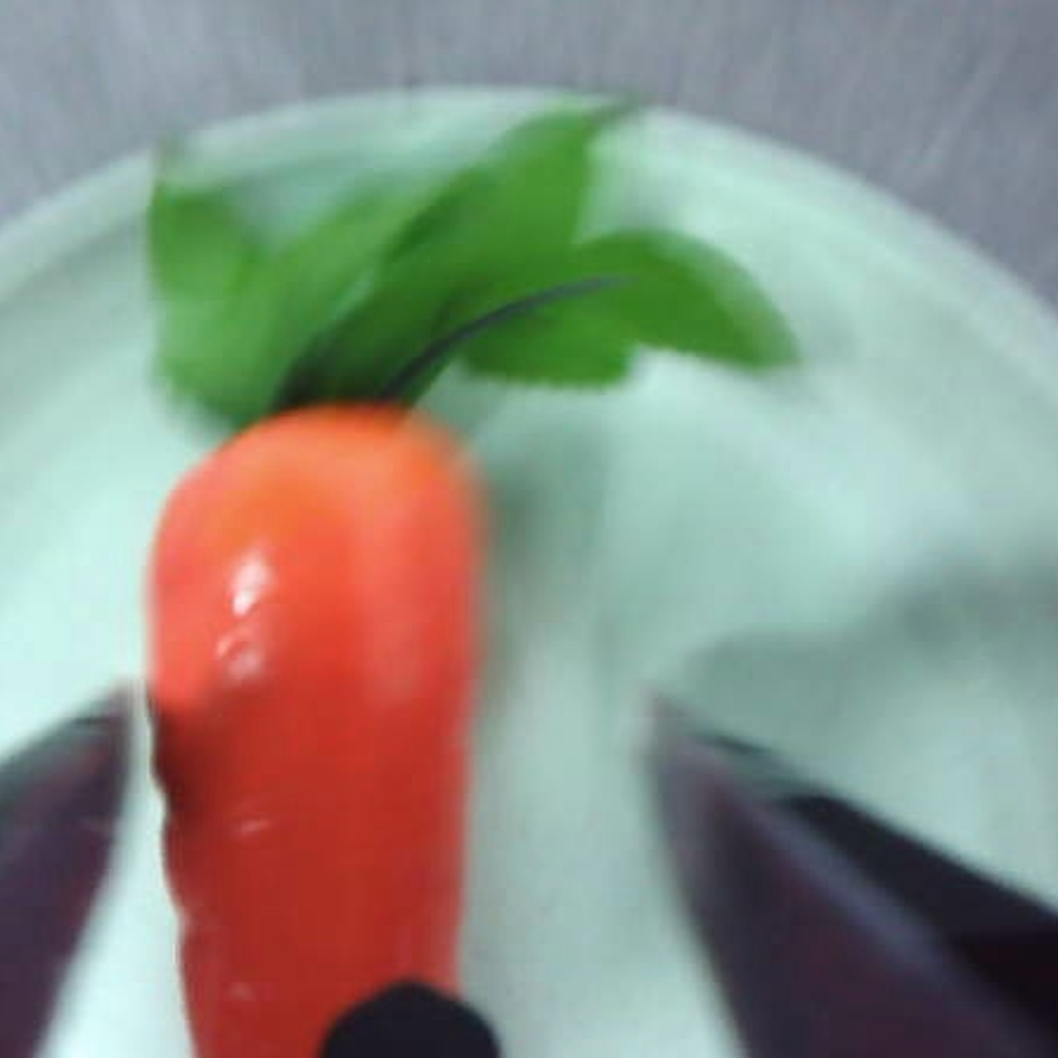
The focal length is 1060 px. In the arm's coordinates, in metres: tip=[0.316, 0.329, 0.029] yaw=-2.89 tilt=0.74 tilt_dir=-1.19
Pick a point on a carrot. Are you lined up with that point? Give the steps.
Carrot: at (308, 725)
Spot straight below the gripper: (392, 711)
Offset right in the image ≈ -0.006 m
Offset up in the image ≈ -0.006 m
Image right, in the arm's axes = (cos(yaw), sin(yaw)) = (cos(-2.89), sin(-2.89)) = (-0.969, -0.249)
Image up, in the arm's axes = (-sin(yaw), cos(yaw)) = (0.249, -0.969)
Move = offset right × image right + offset up × image up = -0.006 × (-0.969, -0.249) + (-0.006) × (0.249, -0.969) = (0.004, 0.007) m
New position = tip + move = (0.316, 0.329) + (0.004, 0.007) = (0.320, 0.336) m
Length of the move = √(0.004² + 0.007²) = 0.008 m
Lined up (within 0.02 m)? 0.008 < 0.02, so yes
